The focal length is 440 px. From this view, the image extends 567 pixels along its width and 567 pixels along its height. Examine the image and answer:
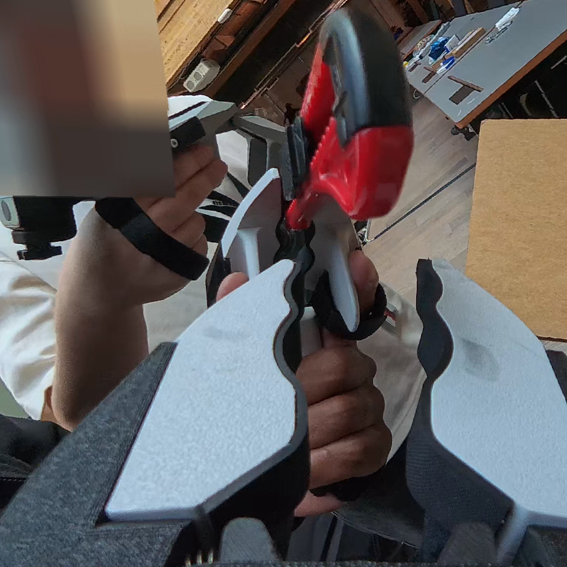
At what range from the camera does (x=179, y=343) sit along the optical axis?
9.7cm

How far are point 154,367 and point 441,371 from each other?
0.057 meters

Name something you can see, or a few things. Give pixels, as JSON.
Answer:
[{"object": "grey bench", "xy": [511, 50]}]

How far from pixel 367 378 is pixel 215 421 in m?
0.168

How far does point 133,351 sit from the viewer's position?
374 mm

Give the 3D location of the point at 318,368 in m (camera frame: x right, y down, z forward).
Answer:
(0.018, 0.042, 0.212)

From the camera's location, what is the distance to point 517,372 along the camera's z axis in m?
0.079

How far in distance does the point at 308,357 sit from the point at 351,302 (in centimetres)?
3.9

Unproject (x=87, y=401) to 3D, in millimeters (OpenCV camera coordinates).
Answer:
(-151, 95, 381)

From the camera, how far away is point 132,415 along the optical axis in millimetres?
81

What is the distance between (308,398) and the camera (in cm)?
21.1

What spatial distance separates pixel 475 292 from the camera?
0.340ft

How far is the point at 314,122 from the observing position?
0.374 ft

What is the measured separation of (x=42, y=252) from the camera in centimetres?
27.9
